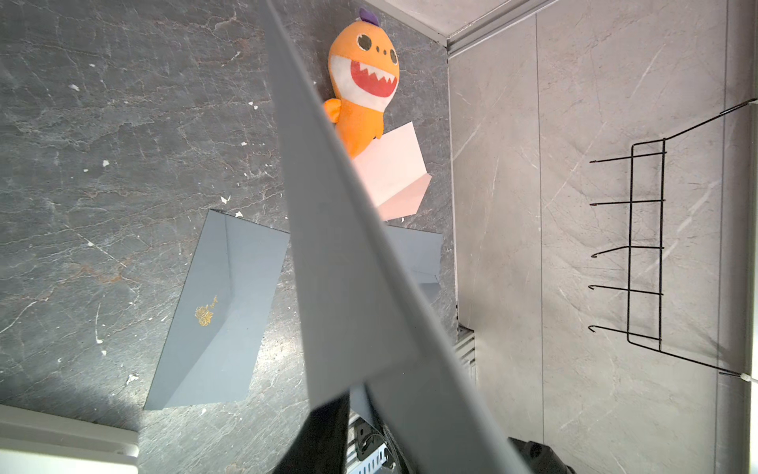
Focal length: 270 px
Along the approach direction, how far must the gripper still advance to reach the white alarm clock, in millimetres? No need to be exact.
I'd need a view that shows the white alarm clock, and this one doesn't.

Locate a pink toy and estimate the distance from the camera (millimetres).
I'd need a view that shows the pink toy, and this one doesn't.

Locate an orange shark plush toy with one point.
(x=363, y=82)

